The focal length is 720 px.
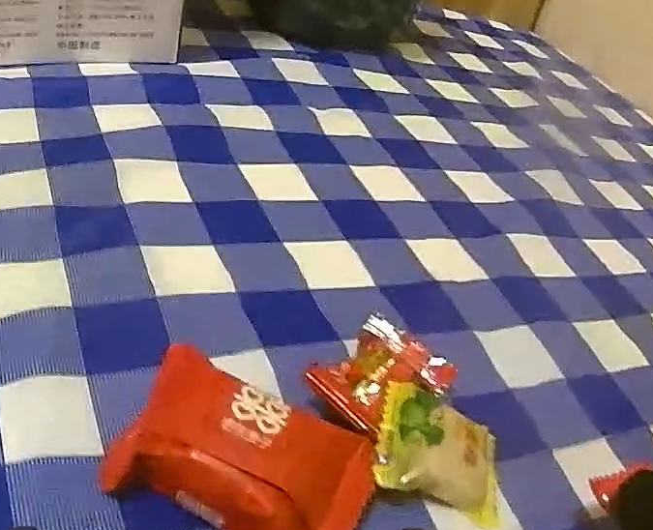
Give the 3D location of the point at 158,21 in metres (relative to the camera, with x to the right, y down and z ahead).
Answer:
(-0.085, -0.131, 0.361)

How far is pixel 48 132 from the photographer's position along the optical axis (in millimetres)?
294

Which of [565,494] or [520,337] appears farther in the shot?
[520,337]

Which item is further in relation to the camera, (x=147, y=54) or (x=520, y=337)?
(x=147, y=54)

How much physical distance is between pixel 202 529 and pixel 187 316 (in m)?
0.079

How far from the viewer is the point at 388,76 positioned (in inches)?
17.47

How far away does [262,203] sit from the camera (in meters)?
0.290

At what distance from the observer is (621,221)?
1.253 feet

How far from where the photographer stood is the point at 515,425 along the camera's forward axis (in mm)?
229

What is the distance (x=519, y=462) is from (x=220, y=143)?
190 millimetres

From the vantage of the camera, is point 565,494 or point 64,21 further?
point 64,21

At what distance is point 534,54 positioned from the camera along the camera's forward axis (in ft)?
1.968

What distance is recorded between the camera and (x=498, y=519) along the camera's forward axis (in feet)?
0.641

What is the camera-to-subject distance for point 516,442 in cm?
22.3

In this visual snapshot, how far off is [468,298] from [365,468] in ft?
0.369

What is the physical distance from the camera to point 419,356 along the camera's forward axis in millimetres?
223

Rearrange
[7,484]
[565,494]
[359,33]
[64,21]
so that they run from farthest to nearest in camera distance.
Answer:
[359,33]
[64,21]
[565,494]
[7,484]

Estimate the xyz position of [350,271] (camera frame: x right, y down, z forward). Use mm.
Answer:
(9, 2, 271)

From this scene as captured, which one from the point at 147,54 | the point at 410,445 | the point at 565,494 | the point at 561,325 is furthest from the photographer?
the point at 147,54

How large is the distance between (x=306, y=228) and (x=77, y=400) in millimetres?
125

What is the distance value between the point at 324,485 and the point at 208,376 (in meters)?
0.040

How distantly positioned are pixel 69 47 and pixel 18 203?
0.137 m

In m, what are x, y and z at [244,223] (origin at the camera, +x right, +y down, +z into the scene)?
(-0.031, -0.016, 0.276)
